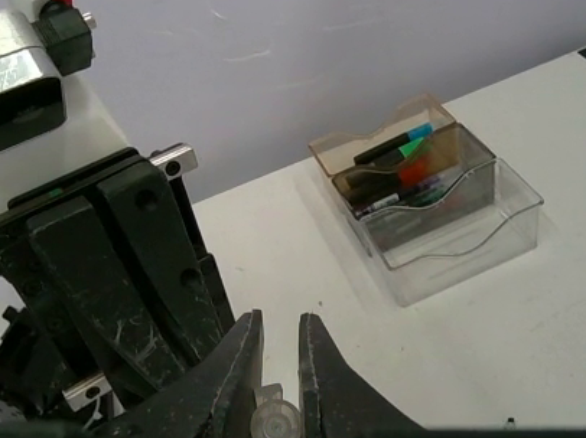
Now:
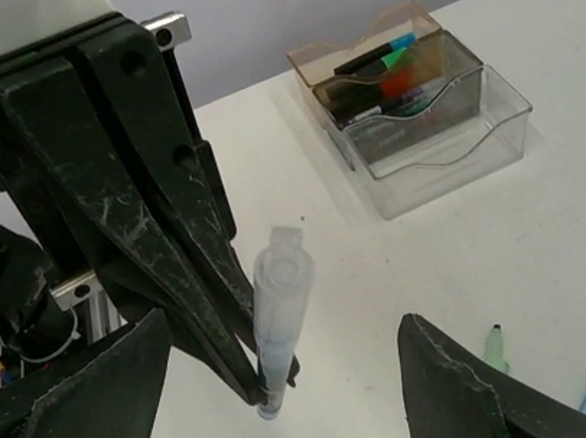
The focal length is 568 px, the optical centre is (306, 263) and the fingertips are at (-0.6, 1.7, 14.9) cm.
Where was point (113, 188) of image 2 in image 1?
[126, 310]
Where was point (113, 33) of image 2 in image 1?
[129, 173]
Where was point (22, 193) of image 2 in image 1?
[42, 311]
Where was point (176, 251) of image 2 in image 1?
[183, 367]
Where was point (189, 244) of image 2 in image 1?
[194, 361]
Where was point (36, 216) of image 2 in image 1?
[54, 331]
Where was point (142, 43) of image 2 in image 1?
[154, 182]
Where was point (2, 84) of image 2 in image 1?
[30, 224]
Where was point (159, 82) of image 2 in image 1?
[168, 216]
